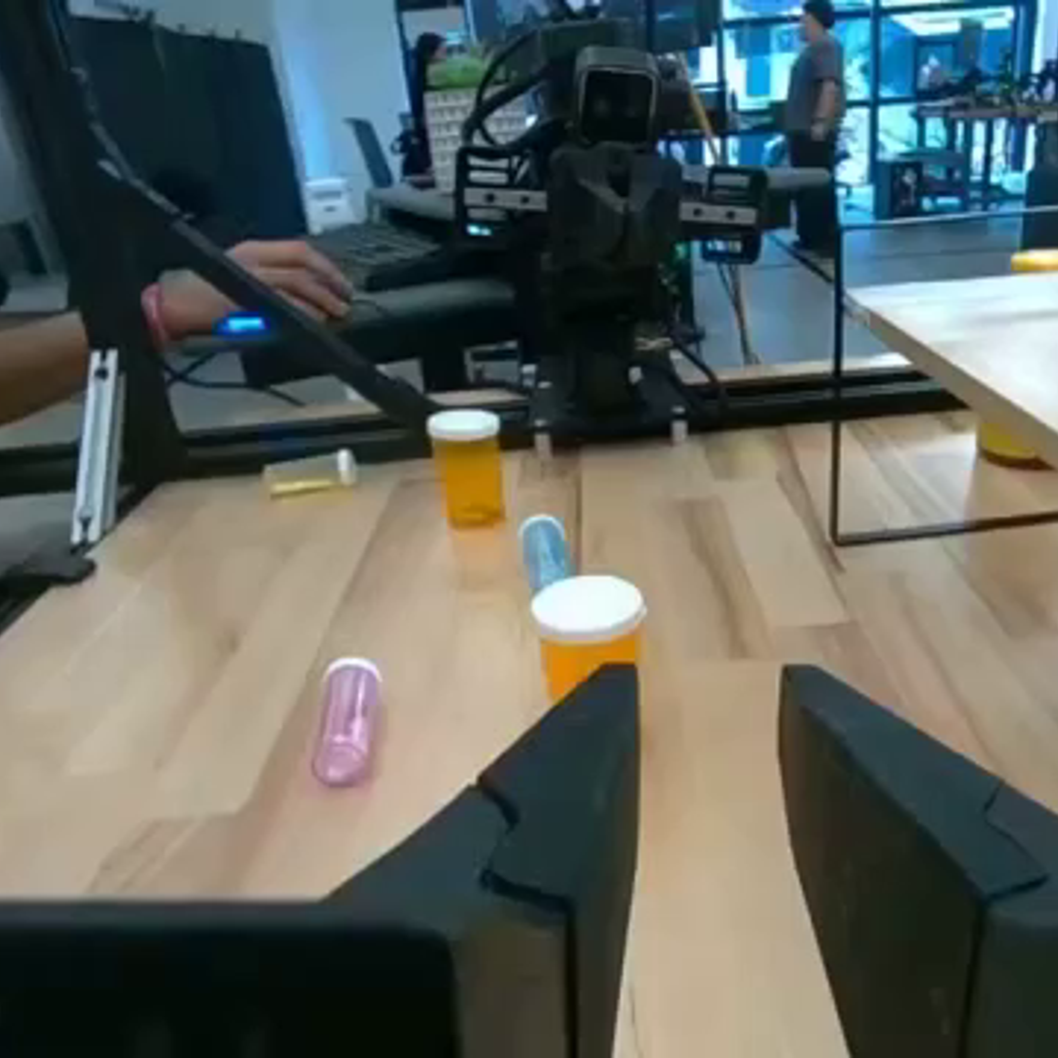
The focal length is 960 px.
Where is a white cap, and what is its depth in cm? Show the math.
Location: (586, 612)
Opposite edges: (533, 609), (645, 609)
Apparent size = 645 - 533 = 112 px
Physical size ≈ 4.4 cm
Distance from the camera = focal length × physical size / apparent size = 960 × 4.4 / 112 = 37.7 cm
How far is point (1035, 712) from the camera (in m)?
0.404
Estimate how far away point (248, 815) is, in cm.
38.0
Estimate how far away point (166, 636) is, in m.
0.520
